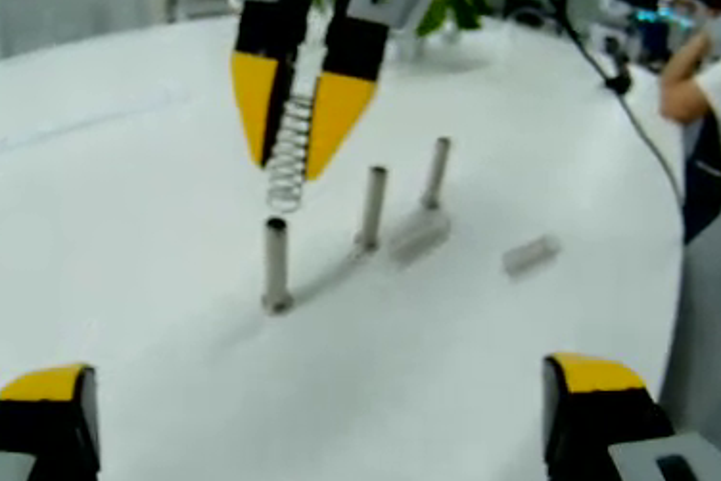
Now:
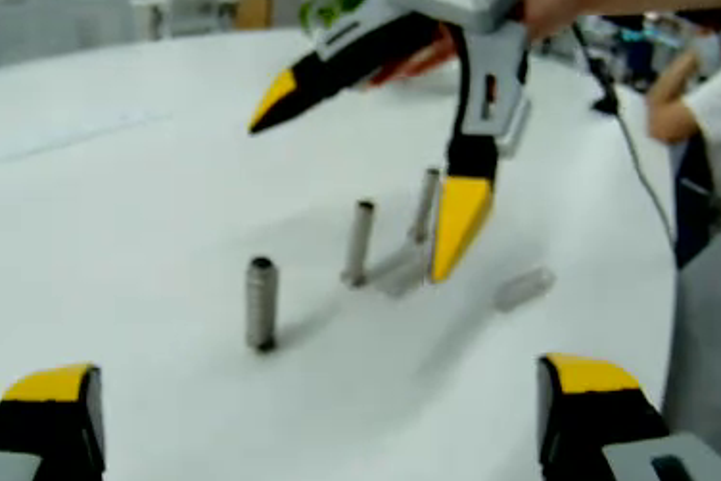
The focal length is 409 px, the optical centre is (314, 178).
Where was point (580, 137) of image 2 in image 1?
[591, 111]
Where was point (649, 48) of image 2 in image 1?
[664, 29]
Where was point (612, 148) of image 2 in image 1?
[622, 121]
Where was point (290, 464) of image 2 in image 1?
[300, 423]
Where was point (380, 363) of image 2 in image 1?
[390, 325]
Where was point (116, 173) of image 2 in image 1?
[133, 150]
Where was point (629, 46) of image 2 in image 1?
[645, 27]
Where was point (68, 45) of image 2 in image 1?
[82, 30]
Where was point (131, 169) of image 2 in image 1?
[148, 146]
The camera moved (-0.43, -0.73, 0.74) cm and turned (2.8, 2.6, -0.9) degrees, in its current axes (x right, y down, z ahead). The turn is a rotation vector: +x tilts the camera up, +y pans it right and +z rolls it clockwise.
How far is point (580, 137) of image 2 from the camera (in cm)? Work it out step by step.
Match in image 1: (591, 111)
Lens distortion: too large to triangulate
Estimated depth ≈ 59.6 cm
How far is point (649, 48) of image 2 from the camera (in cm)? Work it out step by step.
Match in image 1: (664, 29)
Lens distortion: too large to triangulate
Estimated depth ≈ 328.1 cm
